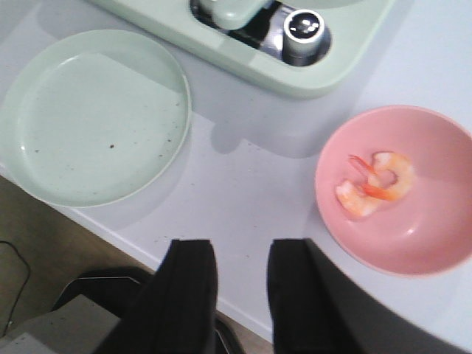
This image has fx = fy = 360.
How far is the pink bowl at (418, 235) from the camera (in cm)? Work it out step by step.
Real size ≈ 12.8 cm
Edge pixels: (393, 106), (393, 273)
Size in the image = 273 - 106 = 167 px
Depth = focal length * real size / size in the image = 360 * 12.8 / 167 = 27.6 cm
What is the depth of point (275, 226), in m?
0.328
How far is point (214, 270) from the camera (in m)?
0.103
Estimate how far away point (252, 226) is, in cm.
32.9
